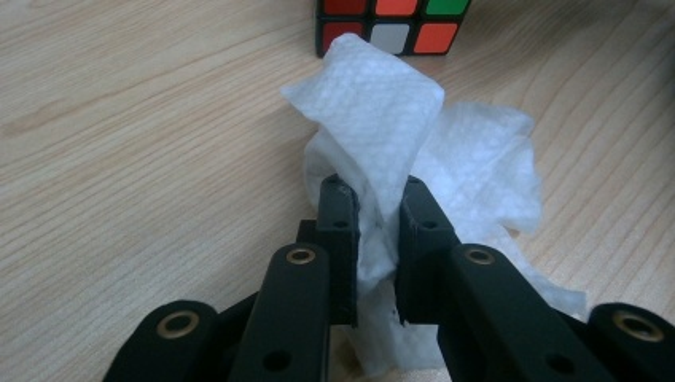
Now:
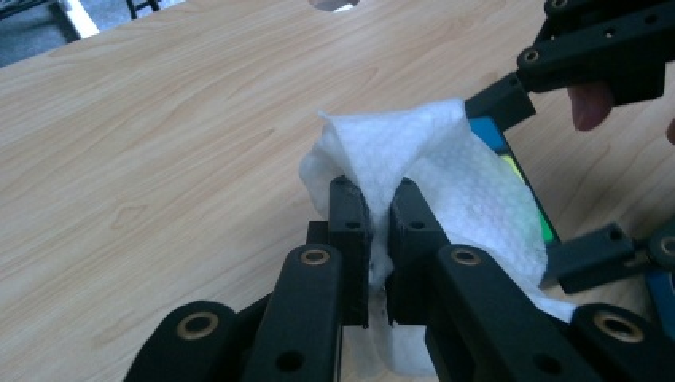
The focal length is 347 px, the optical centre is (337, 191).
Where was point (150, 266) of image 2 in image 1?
[87, 52]
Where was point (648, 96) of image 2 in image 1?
moved
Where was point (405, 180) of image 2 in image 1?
moved
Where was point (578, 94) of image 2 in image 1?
moved
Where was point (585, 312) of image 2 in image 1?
on the gripper
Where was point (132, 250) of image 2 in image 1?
[61, 33]
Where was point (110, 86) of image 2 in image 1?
out of view
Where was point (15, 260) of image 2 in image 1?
out of view
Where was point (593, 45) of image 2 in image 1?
moved
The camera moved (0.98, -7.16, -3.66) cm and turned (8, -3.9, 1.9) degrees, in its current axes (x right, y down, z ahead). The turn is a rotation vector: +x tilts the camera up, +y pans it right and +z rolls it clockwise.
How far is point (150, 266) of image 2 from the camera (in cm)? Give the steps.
Match in image 1: (87, 52)
Lens distortion: small
Corrected for the turn = (87, 52) rotated by (-8, 3.9, -1.9) degrees = (127, 117)
Shift in y = 117 - 266 = -149 px
Pixels from centre = 117 - 191 = -74 px
Depth = (focal length * move down - pixels from centre * move ahead) / shift = (347 * (-7.16) - (-74) * (-3.66)) / (-149) = (-2484.52 - 270.84) / (-149) = -2755.36 / (-149) = 18.5 cm
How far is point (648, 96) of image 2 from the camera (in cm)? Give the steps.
Match in image 1: it moved, so can't triangulate
Depth by eye: about 13.6 cm
